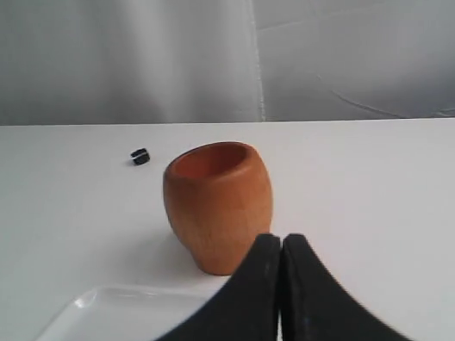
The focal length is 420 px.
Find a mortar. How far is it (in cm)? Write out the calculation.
Location: (218, 204)
Edges: (169, 223), (272, 195)
Apparent size = sqrt((272 - 169)^2 + (223 - 195)^2) = 107 px
Real size ≈ 10.2 cm
Distance = focal length * real size / apparent size = 420 * 10.2 / 107 = 40.0 cm
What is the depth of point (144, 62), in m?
0.883
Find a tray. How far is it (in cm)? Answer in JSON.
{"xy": [104, 323], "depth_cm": 39.3}
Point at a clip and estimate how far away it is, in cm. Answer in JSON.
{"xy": [140, 157], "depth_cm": 68.8}
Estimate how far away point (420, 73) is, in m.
0.742
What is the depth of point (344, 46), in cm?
76.0
